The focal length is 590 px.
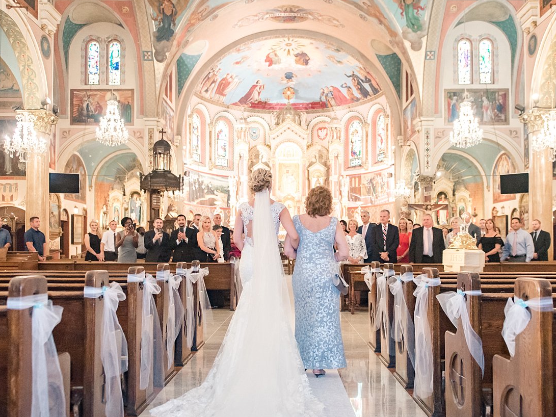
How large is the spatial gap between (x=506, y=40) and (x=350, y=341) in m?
14.0

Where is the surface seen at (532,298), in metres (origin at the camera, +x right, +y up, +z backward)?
(1.07, -0.38, -2.46)

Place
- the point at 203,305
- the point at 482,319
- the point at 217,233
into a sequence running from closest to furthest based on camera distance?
1. the point at 482,319
2. the point at 203,305
3. the point at 217,233

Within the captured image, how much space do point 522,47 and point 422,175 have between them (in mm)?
4631

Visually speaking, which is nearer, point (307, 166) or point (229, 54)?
point (229, 54)

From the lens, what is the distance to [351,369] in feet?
18.4

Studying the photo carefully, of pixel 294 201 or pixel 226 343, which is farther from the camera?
pixel 294 201

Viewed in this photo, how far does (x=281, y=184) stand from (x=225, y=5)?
13.3 metres

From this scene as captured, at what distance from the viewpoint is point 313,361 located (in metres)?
5.21

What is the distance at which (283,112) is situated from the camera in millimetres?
30504

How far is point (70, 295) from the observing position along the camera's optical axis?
322 cm

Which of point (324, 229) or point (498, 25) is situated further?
point (498, 25)

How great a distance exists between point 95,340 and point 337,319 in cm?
257

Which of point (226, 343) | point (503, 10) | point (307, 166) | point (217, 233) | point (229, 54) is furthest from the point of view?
point (307, 166)

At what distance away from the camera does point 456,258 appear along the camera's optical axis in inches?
288

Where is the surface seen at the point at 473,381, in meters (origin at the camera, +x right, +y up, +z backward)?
(1.09, -0.96, -3.26)

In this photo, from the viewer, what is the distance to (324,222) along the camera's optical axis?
208 inches

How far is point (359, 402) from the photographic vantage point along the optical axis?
439 centimetres

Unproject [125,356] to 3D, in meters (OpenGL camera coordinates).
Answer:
(-1.02, -0.98, -3.96)

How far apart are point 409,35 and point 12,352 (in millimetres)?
16658

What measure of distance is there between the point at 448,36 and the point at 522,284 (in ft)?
54.6

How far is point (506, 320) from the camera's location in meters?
2.65

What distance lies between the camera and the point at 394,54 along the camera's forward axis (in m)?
20.7
